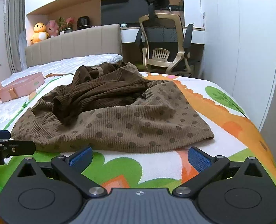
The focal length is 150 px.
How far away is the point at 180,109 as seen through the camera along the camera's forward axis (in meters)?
0.320

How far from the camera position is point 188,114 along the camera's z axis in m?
0.297

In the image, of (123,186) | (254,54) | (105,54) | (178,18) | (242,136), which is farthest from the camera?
(105,54)

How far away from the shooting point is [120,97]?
1.089 feet

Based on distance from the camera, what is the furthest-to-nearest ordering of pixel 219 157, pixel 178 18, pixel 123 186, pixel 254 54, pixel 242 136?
pixel 178 18 → pixel 254 54 → pixel 242 136 → pixel 123 186 → pixel 219 157

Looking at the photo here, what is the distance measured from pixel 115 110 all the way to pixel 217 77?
120.7 cm

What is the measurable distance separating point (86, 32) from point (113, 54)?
0.451 metres

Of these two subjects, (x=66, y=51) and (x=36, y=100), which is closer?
(x=36, y=100)

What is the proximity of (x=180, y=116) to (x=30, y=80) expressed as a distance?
68.9 centimetres

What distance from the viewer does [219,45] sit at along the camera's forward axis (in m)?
1.028

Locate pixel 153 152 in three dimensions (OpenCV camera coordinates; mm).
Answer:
(24, 64, 221)

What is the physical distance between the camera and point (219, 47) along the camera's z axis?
1.027 metres

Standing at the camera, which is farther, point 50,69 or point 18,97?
point 50,69

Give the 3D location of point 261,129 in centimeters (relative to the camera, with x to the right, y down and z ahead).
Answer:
(62.4, 8.7, 53.7)

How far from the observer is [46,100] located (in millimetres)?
333

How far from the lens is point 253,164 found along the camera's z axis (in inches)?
2.56

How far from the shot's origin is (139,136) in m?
0.234

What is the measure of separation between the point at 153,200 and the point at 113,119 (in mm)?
202

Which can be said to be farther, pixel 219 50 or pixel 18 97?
pixel 219 50

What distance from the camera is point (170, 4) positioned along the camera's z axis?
162.9cm

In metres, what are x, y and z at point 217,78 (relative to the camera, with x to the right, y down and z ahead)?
(0.707, -0.296, 1.138)

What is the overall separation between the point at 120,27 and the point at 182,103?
1474mm

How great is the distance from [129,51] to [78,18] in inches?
40.37
